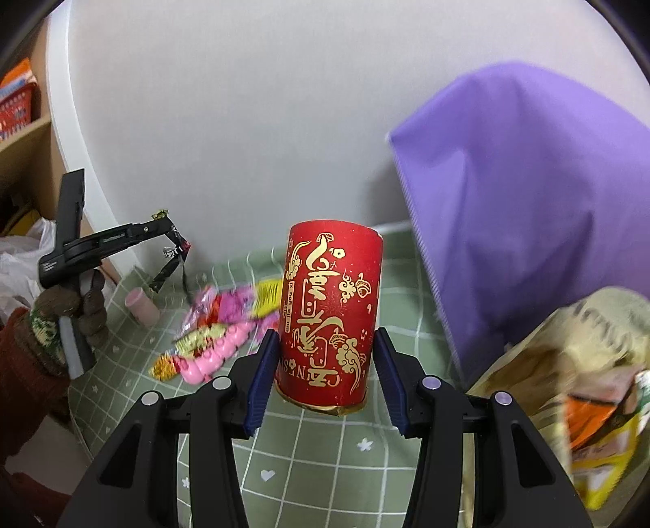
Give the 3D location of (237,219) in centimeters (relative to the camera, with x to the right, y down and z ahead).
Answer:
(-13.3, -8.2, 36.0)

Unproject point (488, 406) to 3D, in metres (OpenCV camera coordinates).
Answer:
(0.055, 0.045, 0.063)

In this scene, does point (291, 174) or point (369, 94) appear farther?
point (291, 174)

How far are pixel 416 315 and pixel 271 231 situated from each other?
0.235m

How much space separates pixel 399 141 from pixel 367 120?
2.78 inches

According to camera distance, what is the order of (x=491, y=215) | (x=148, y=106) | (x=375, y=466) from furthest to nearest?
(x=148, y=106) > (x=491, y=215) > (x=375, y=466)

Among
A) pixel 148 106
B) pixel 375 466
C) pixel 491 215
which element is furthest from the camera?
pixel 148 106

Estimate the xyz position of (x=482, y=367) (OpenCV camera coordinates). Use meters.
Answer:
(0.169, 0.101, 0.218)

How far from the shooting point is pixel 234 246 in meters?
0.391

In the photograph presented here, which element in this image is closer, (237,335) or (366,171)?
(366,171)

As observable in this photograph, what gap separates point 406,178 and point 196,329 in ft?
1.118

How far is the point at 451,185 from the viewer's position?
20.7 cm

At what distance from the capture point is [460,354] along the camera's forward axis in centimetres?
22.5

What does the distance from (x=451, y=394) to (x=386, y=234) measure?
0.771ft

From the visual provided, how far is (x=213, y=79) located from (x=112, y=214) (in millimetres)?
362

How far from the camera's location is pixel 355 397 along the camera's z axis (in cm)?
10.1

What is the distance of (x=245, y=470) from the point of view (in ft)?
0.636

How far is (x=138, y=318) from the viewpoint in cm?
38.7

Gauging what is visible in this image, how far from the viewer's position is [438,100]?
0.583 feet

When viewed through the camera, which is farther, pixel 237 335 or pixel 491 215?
pixel 237 335

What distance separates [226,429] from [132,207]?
19.52 inches

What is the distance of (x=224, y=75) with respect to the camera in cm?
21.9

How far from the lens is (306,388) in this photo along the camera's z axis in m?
0.098
